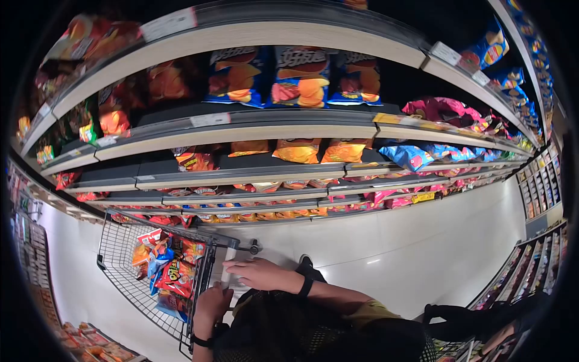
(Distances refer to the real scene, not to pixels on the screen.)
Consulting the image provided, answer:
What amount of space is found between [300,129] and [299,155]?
202 millimetres

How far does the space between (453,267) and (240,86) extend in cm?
316.7

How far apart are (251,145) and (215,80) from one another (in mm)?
292

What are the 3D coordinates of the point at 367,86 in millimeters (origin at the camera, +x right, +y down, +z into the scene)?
(203, -239, 429)

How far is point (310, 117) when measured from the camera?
0.446 metres

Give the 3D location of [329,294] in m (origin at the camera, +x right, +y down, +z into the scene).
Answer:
(0.090, 0.278, 0.368)

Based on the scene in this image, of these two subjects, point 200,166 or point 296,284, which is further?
point 200,166

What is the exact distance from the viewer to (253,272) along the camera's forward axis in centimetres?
39.6

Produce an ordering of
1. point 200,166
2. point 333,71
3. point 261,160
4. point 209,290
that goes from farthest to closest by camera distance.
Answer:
point 261,160 > point 200,166 > point 333,71 > point 209,290

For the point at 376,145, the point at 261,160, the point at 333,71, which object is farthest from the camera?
the point at 376,145

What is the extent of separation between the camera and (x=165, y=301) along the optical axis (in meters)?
0.532

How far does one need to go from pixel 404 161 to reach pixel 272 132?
0.547 m

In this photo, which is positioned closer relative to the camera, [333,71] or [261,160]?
[333,71]

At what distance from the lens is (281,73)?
0.355 meters

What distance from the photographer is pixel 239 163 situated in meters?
0.668

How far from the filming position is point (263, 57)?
14.47 inches

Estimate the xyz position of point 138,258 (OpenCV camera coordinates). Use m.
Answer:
(-0.787, 0.425, 0.646)

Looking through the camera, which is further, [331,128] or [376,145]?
[376,145]

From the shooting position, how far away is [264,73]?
39.4 cm

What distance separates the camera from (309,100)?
39.4 cm

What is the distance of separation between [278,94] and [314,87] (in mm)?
82

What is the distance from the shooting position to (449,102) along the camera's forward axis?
34.3 cm

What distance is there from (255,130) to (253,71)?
14.2 centimetres
